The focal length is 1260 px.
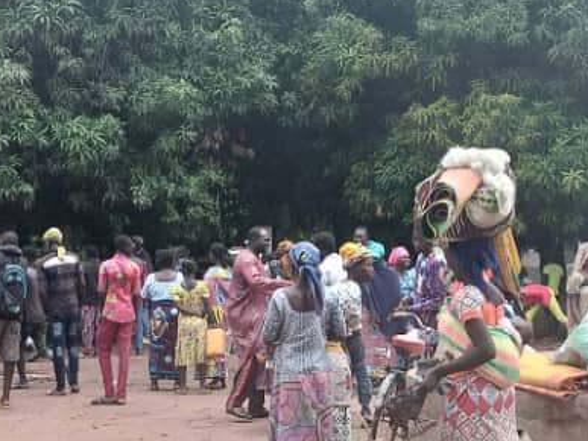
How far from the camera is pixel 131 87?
19598 millimetres

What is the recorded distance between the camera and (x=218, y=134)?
22.3m

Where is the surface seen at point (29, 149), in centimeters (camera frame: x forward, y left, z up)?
(1858, 386, 103)

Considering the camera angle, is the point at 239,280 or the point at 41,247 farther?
the point at 41,247

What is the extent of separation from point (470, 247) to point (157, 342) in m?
9.34

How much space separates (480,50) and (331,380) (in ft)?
43.6

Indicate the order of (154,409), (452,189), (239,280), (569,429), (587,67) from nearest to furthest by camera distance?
(452,189), (569,429), (239,280), (154,409), (587,67)

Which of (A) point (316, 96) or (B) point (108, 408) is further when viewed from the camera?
(A) point (316, 96)

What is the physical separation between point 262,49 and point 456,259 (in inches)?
591

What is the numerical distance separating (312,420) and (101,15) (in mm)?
13819

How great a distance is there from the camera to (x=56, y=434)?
11295 millimetres

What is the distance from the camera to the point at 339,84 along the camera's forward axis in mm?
19989

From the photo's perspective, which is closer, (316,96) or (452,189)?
(452,189)

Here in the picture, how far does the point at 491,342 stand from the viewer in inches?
215

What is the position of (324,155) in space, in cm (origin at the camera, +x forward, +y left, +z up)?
(2250, -55, 115)

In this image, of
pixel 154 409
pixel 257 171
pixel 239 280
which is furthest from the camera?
pixel 257 171

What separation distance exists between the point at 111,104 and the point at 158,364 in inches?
229

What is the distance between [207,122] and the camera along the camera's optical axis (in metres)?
20.8

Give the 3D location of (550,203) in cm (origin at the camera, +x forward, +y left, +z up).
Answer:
(1863, -383, 26)

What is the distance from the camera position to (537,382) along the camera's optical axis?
24.1 feet

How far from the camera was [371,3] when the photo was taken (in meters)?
21.1

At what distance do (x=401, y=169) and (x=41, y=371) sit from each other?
6.13 m

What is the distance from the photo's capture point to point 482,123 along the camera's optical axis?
59.1ft
